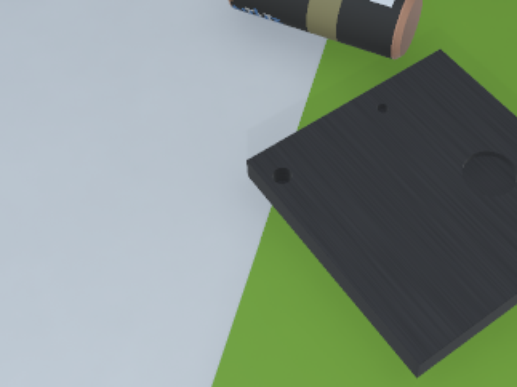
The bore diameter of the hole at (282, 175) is 12 mm.
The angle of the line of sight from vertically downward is 34 degrees.
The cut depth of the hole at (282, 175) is 14 mm.
